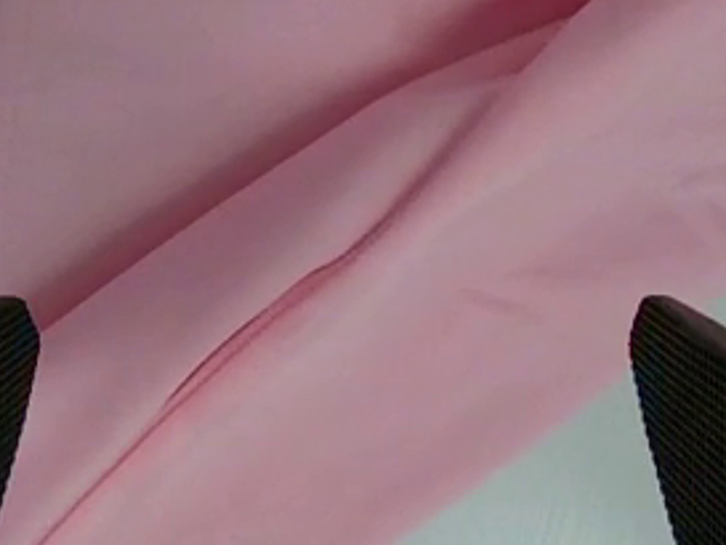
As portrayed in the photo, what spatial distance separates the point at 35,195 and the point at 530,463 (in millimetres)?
153

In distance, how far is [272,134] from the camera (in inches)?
8.53

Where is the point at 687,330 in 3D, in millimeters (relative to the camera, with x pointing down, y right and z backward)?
(7, 39, -128)

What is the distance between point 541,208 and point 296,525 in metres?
0.10

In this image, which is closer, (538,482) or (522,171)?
(522,171)

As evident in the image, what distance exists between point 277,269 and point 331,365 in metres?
0.03

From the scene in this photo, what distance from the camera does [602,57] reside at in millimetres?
225

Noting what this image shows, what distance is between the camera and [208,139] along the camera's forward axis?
211 mm

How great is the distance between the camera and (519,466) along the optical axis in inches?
11.19

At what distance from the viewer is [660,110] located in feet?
0.79

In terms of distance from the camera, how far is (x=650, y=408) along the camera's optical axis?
0.471 ft

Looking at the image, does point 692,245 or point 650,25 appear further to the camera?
point 692,245

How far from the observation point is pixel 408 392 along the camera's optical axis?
0.25m

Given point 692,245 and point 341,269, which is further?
point 692,245

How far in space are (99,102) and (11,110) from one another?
17 millimetres

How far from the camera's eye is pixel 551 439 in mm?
286

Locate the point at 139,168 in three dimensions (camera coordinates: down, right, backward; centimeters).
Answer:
(-2.1, -4.5, -20.8)

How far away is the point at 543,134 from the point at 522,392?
71mm

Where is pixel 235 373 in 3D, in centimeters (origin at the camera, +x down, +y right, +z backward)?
(2.1, -2.7, -22.4)

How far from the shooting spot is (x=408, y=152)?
0.22 m

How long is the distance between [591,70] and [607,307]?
0.221ft
